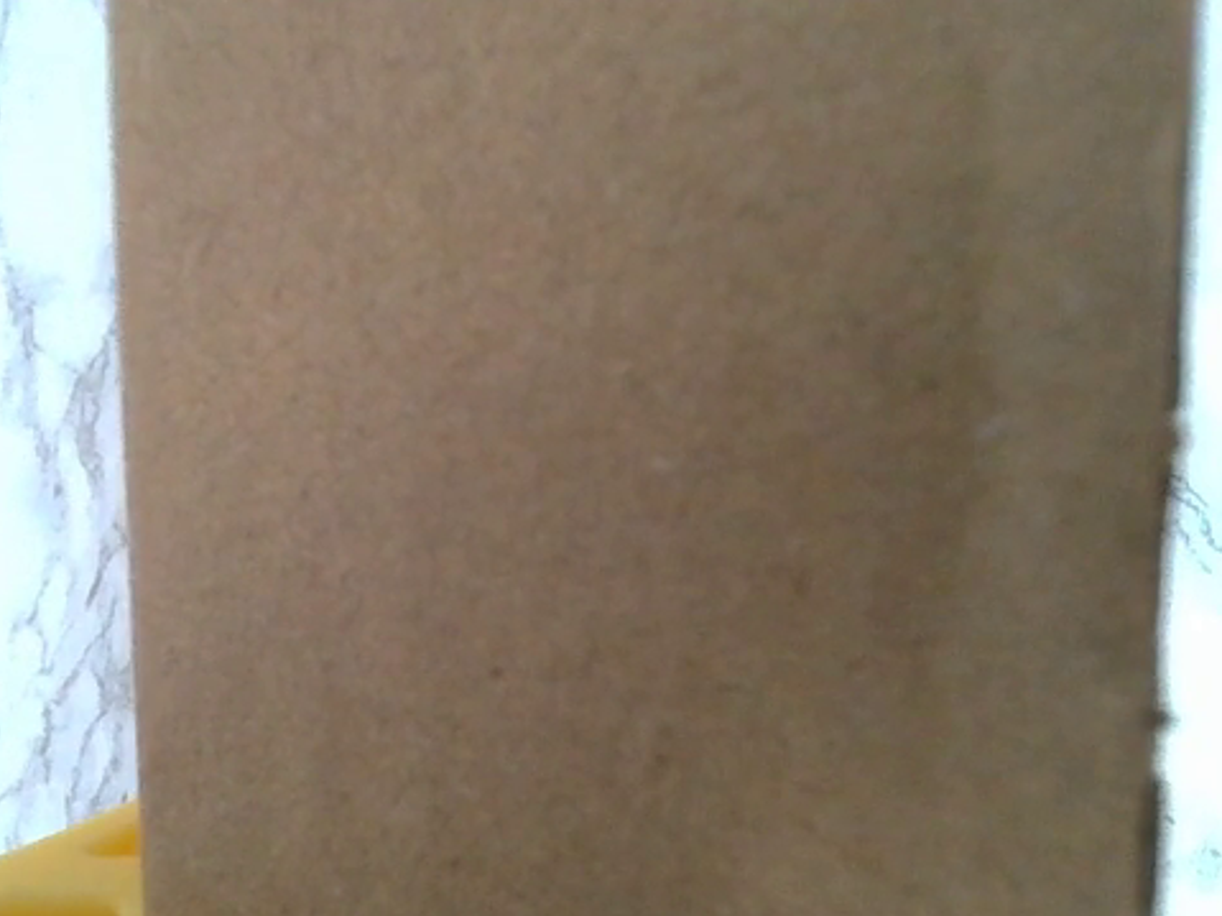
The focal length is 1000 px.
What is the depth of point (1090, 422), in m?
0.043
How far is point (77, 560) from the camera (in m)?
0.307
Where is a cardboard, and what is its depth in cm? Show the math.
Location: (649, 335)
Edges: (133, 552), (1159, 552)
Span in the image = 1159 - 133 = 1026 px
Real span: about 5.2 cm
Depth = focal length * real span / span in the image = 1000 * 5.2 / 1026 = 5.1 cm
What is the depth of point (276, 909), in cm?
5.8
